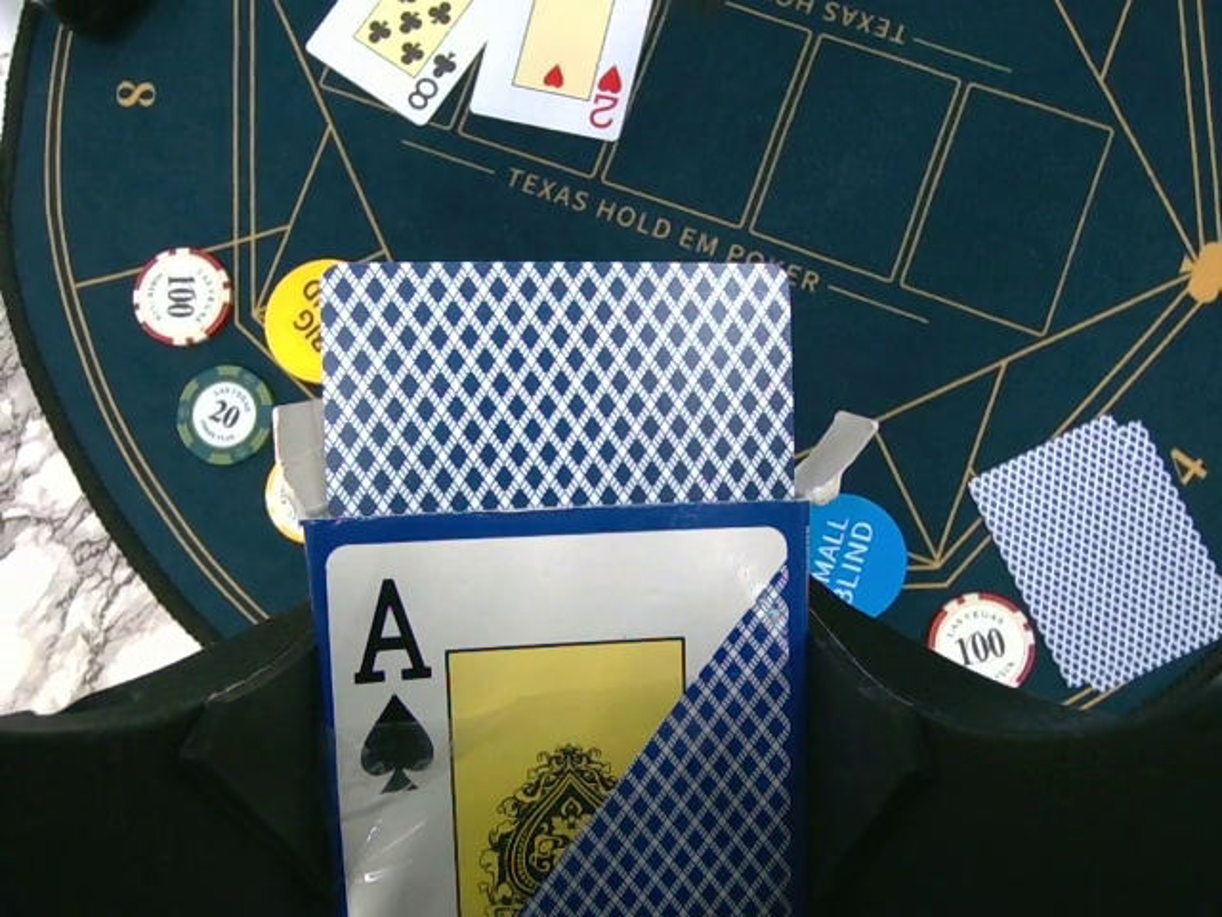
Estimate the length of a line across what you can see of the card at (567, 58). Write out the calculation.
Actual size ≈ 6.0 cm
Opposite edges: (491, 42), (634, 72)
Apparent size = √((634 - 491)² + (72 - 42)²) = 146 px
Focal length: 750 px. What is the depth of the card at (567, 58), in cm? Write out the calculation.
Depth = focal length × actual size / apparent size = 750 × 6.0 / 146 = 30.8 cm
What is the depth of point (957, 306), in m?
0.293
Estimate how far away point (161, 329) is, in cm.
30.3
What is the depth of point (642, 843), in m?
0.098
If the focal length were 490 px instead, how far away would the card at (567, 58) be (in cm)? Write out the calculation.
Depth = focal length × actual size / apparent size = 490 × 6.0 / 146 = 20.1 cm
